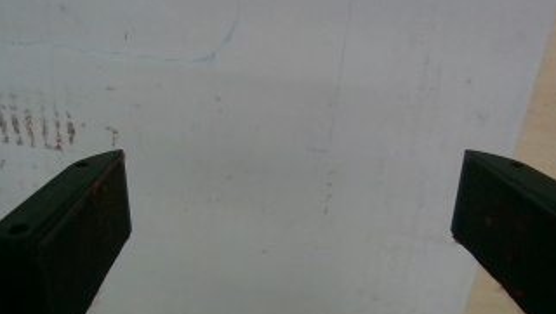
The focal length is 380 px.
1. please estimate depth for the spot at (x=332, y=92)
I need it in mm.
246 millimeters
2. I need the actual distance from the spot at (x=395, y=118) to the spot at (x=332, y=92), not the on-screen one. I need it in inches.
1.7 inches
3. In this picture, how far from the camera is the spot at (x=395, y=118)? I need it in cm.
24.8 centimeters
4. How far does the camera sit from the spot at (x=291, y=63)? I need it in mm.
241 millimeters
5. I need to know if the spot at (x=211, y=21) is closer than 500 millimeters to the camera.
Yes
